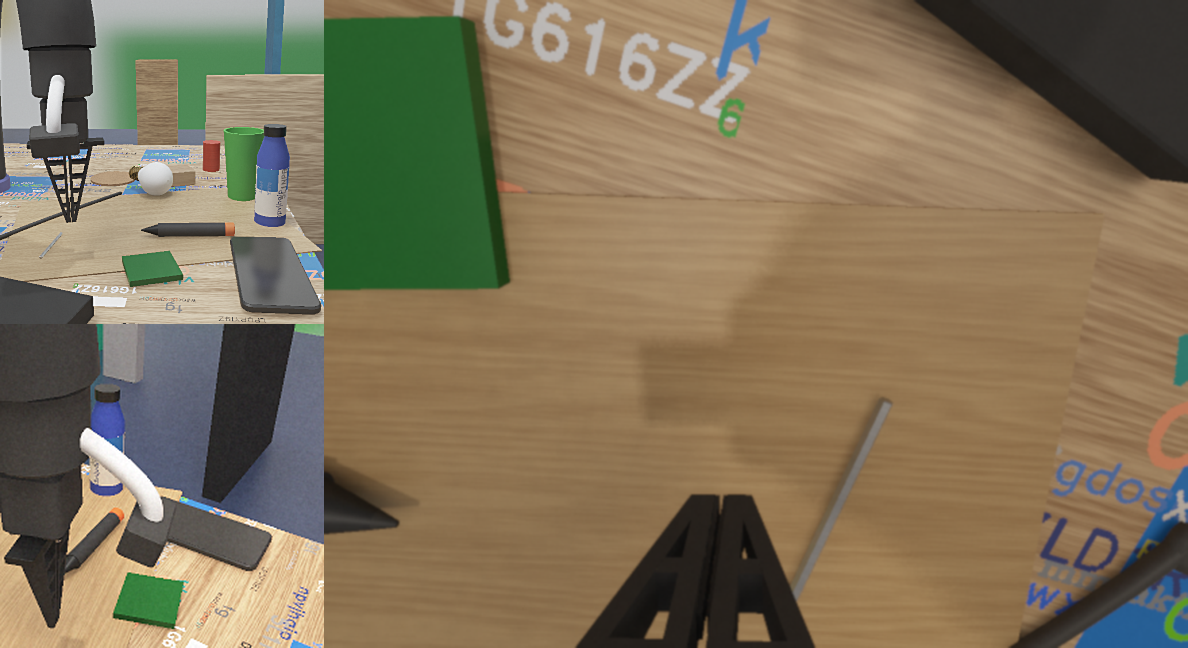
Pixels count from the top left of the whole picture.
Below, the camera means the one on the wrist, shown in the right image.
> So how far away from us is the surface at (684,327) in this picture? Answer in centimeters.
15.0
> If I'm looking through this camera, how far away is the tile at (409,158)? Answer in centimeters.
13.3
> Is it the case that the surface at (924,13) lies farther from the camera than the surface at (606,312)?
No.
